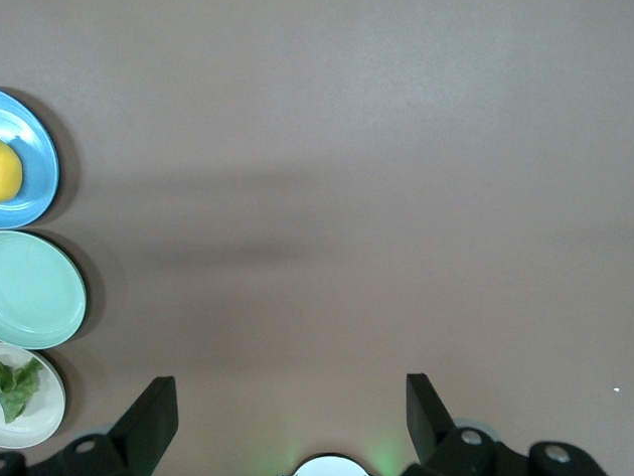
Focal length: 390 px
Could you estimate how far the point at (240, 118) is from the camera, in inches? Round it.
Estimated at 21 in.
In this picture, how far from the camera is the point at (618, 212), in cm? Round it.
The depth is 55 cm.
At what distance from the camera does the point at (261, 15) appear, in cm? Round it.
49 cm from the camera.
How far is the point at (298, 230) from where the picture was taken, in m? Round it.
The depth is 0.57 m.
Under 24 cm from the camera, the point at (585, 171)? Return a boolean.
False
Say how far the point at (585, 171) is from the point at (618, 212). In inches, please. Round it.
~3 in
